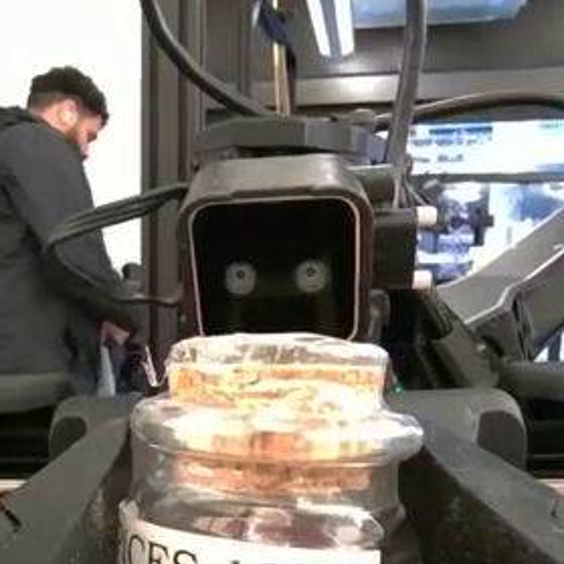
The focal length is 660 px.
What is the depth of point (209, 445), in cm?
7.5
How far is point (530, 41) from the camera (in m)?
3.791
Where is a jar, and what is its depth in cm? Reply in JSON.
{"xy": [271, 560], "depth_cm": 7.2}
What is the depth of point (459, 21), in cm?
386.2
